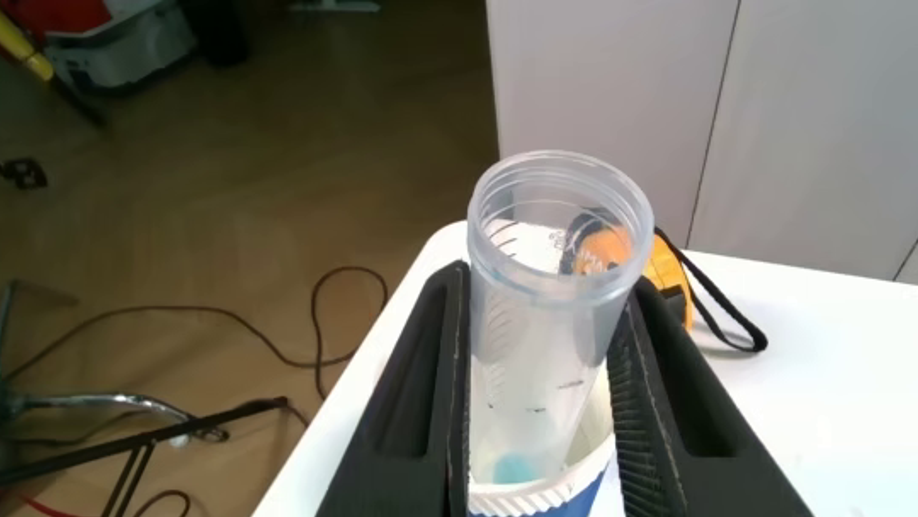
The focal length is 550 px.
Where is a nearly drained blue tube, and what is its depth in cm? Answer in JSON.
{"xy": [546, 291], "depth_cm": 9.5}
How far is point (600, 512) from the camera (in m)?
0.217
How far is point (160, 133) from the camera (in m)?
2.139
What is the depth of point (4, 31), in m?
1.894
